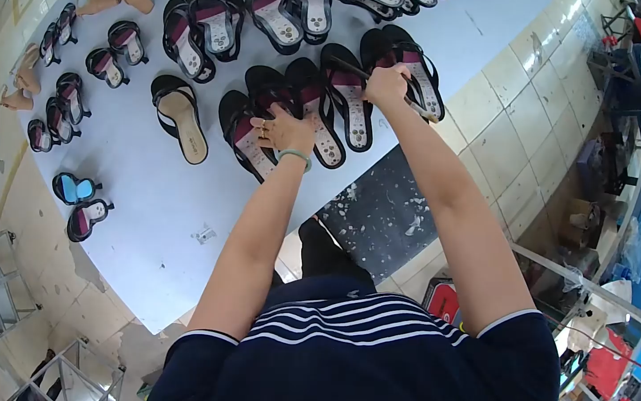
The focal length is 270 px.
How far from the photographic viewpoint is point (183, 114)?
1.720 ft

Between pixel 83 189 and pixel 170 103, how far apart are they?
33.5 centimetres

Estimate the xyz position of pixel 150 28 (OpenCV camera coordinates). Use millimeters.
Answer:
(-435, -452, 505)

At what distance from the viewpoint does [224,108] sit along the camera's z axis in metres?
0.550

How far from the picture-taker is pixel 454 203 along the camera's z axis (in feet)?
1.058

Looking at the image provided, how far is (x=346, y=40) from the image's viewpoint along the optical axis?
1.825 feet

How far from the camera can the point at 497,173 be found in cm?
135.8

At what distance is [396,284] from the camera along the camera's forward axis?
145.4 centimetres

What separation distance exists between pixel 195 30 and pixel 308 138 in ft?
1.096

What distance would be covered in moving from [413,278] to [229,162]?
1254 mm

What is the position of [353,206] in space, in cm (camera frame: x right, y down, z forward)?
(8.3, 1.6, 68.4)

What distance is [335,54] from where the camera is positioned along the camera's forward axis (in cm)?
55.9

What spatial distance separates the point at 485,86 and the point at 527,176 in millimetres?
633

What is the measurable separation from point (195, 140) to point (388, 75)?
1.323 feet

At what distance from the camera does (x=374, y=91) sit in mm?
453

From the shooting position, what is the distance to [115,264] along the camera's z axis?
1.974ft

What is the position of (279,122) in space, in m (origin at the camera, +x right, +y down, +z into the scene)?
(-0.074, -0.146, 0.490)

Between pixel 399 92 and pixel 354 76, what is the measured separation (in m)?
0.169
